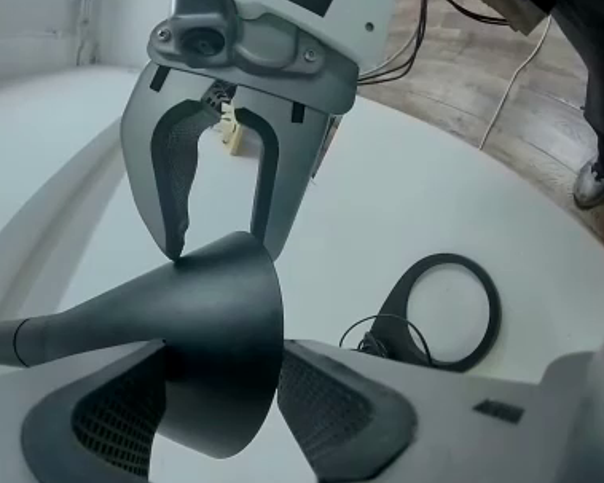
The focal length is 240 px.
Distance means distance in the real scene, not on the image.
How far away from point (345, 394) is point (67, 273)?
72.4 centimetres

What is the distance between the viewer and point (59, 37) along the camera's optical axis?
1.36 metres

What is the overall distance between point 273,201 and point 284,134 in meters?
0.04

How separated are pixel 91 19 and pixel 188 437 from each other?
489.7 cm

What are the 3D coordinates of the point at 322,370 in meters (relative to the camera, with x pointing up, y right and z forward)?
(-0.047, 0.009, 0.087)

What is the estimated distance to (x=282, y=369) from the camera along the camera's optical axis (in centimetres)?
10.9

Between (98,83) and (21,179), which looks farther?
(98,83)

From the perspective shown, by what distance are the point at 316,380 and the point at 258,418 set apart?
0.149ft

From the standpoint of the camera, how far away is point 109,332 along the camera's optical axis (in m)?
0.10

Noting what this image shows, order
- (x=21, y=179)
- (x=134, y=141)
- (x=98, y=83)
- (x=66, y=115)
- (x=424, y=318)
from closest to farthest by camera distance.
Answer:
(x=134, y=141) → (x=424, y=318) → (x=21, y=179) → (x=66, y=115) → (x=98, y=83)

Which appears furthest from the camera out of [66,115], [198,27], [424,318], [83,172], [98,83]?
[98,83]

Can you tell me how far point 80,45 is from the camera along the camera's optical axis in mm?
1857

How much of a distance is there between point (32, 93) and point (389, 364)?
7.652ft

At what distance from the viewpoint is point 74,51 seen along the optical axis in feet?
5.87

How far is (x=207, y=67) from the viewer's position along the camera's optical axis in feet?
0.28

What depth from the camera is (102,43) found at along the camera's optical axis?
7.555 feet

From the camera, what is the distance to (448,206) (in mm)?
301

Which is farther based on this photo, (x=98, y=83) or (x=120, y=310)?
(x=98, y=83)

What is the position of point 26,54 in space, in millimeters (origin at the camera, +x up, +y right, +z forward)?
(1996, -2682, 970)

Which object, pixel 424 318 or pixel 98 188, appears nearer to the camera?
pixel 424 318

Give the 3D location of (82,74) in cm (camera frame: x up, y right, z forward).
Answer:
(196.3, -236.9, 159.5)

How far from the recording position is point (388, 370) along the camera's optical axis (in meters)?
0.08

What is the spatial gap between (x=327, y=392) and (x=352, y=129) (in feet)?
1.56
